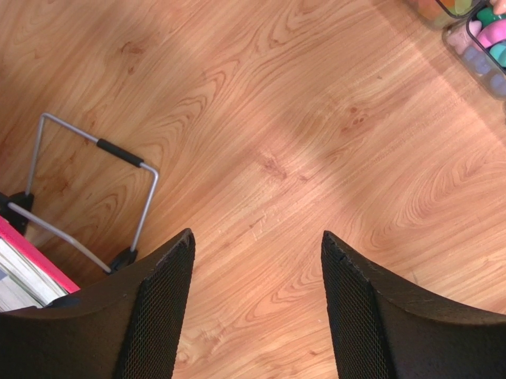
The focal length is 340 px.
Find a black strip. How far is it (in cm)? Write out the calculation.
Position in the image: (105, 145)
Endpoints: (97, 141), (140, 163)
Span in pixels = sqrt((140 - 97)^2 + (163 - 141)^2) = 48 px
True span ≈ 5.4 cm
Distance from the camera = focal length * true span / span in pixels = 340 * 5.4 / 48 = 38.3 cm
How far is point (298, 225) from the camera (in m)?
0.352
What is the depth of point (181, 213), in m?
0.379
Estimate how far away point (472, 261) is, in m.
0.323
